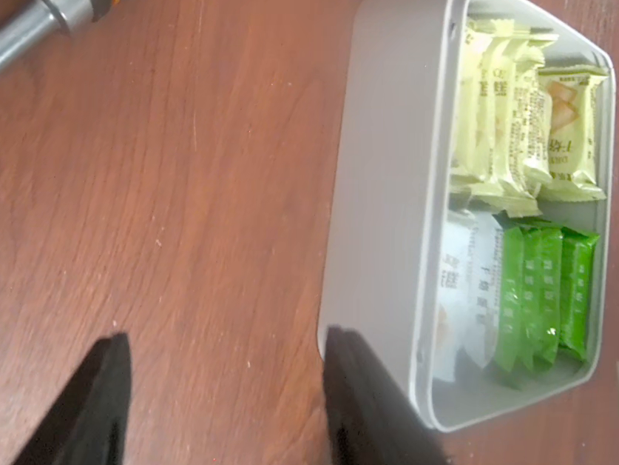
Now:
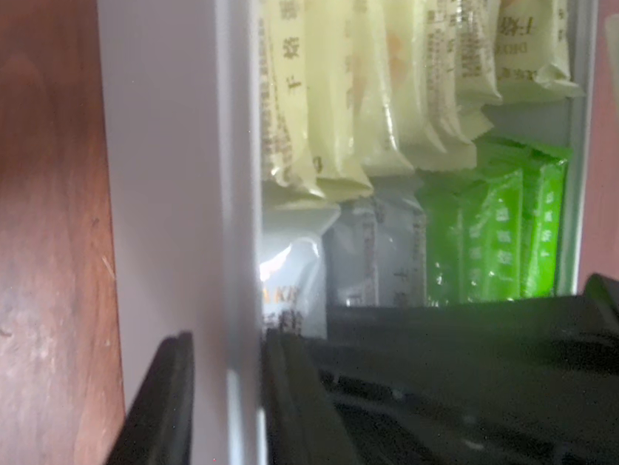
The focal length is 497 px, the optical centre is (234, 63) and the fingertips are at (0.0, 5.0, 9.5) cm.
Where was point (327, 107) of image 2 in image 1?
[467, 137]
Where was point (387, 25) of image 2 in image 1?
[495, 110]
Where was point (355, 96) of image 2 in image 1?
[477, 137]
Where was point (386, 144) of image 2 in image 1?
[490, 174]
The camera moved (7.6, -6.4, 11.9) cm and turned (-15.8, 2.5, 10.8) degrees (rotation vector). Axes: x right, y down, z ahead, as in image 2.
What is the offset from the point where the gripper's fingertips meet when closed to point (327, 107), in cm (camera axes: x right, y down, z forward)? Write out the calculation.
Match in image 1: (467, 137)
Lens distortion: small
Without the rotation = (467, 137) rotated by (15.8, -2.5, -10.8) degrees = (440, -43)
Shift in y = -43 - 107 = -150 px
Pixels from centre = -43 - 63 = -106 px
Depth = (focal length · move down - pixels from centre · move ahead) / shift = (497 · (-6.4) - (-106) · 11.9) / (-150) = (-3180.8 - (-1261.4)) / (-150) = -1919.4 / (-150) = 12.8 cm
Right of the camera = (x - centre x) · depth / focal length = (327 - 234) · 12.8 / 497 = 2.4 cm
Down from the camera = (y - centre y) · depth / focal length = (107 - 63) · 12.8 / 497 = 1.1 cm
Offset = (right, down, depth) - fingertips = (2.4, 1.1, 12.8) - (0.0, 5.0, 9.5) = (2.4, -3.9, 3.3) cm
Is that point where the fingertips would close? no
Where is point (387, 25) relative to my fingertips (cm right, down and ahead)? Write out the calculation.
Match in image 1: (495, 110)
Lens distortion: small, but non-square pixels can throw off triangulation
Depth ≈ 14.5 cm
Right of the camera = (x - centre x) · depth / focal length = (387 - 234) · 14.5 / 497 = 4.5 cm
Down from the camera = (y - centre y) · depth / focal length = (25 - 63) · 14.5 / 497 = -1.1 cm
Offset = (right, down, depth) - fingertips = (4.5, -1.1, 14.5) - (0.0, 5.0, 9.5) = (4.5, -6.1, 5.0) cm
Is that point where the fingertips would close? no
